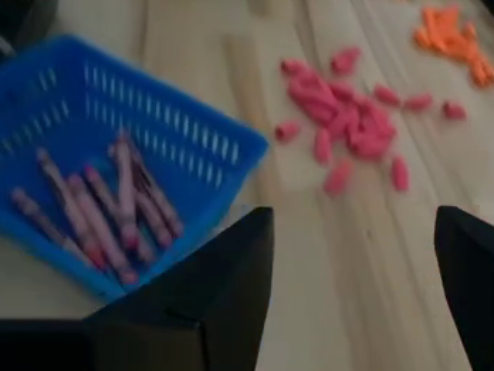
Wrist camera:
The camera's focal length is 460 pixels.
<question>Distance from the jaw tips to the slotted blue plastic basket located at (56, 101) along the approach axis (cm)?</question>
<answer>18.8</answer>
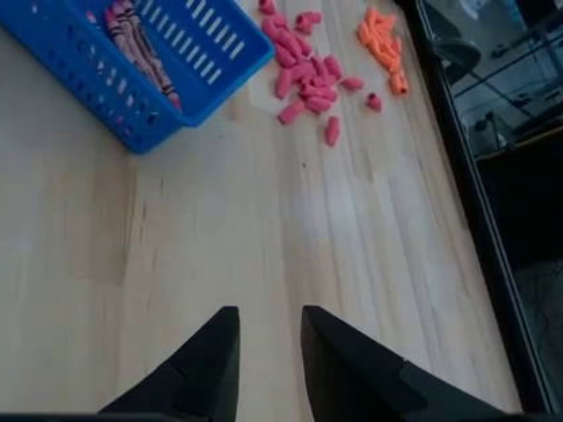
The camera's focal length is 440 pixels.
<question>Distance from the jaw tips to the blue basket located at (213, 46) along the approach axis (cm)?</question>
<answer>22.6</answer>
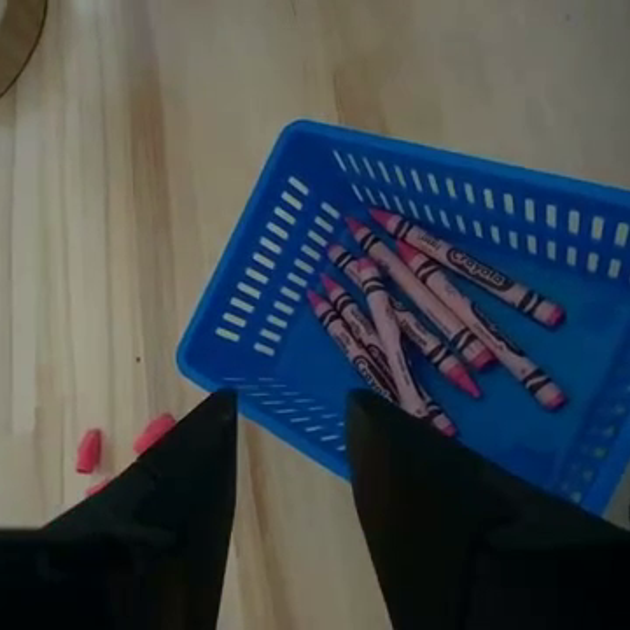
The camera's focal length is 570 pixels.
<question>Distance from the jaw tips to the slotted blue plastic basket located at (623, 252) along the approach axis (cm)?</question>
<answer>8.1</answer>
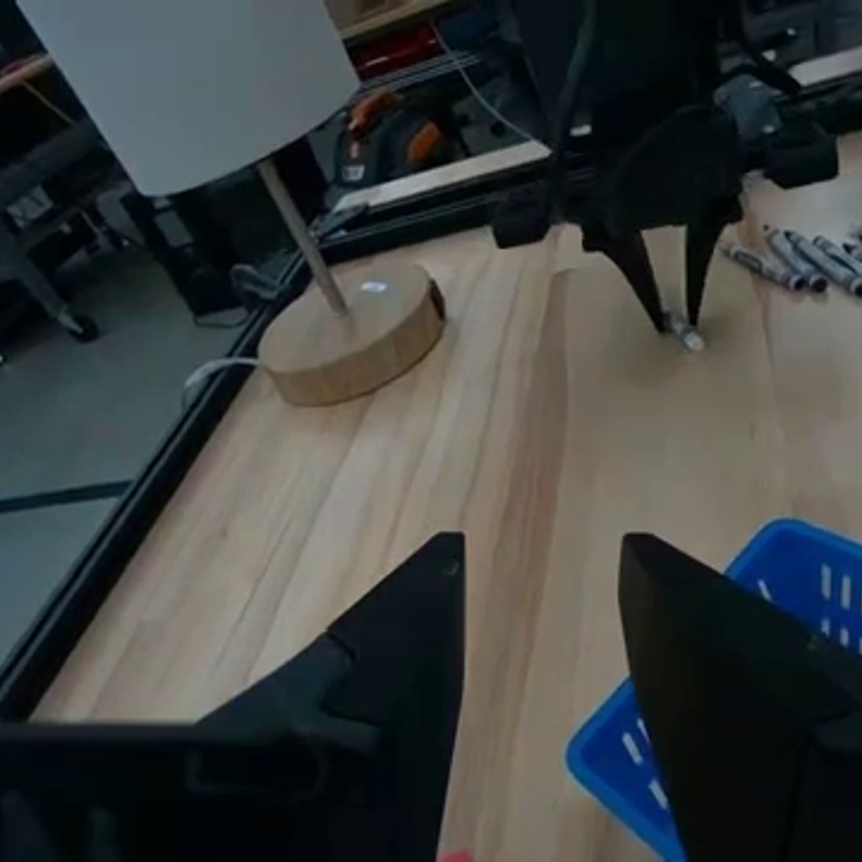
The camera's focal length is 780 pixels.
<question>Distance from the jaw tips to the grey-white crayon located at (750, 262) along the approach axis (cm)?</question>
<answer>39.9</answer>
